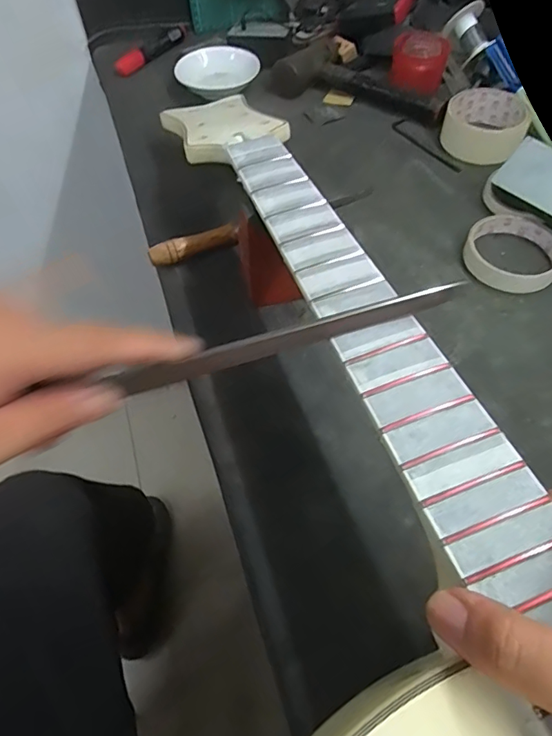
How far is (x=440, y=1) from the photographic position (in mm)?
644

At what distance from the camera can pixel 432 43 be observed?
0.586 metres

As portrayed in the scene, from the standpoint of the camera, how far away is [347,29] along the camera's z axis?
65.8 centimetres

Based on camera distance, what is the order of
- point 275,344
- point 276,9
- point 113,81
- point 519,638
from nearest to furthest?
point 519,638 < point 275,344 < point 113,81 < point 276,9

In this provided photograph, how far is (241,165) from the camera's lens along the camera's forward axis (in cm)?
37.5

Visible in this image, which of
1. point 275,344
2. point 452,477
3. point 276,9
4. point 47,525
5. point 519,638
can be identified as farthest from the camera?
point 276,9

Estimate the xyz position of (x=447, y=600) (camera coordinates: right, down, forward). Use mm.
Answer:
(66, 90, 190)

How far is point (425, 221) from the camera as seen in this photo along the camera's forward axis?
484mm

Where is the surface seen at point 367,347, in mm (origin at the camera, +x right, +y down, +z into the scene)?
(50, -11, 266)

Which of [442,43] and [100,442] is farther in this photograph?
[100,442]

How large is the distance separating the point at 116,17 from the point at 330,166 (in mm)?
426

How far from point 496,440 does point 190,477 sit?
95.3 cm

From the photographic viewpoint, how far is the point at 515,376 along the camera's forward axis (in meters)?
0.382

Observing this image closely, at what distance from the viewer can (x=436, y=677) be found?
0.184 metres

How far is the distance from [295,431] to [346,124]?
1.358 feet

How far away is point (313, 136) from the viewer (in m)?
0.578

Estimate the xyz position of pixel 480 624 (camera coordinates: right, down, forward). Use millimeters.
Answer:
(73, 92, 175)

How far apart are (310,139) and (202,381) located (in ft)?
1.151

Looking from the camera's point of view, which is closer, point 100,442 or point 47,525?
point 47,525

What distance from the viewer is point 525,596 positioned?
0.190m

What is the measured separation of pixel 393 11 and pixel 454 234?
353 mm

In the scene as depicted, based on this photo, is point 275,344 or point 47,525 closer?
point 275,344

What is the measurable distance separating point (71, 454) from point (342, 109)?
89.1 cm
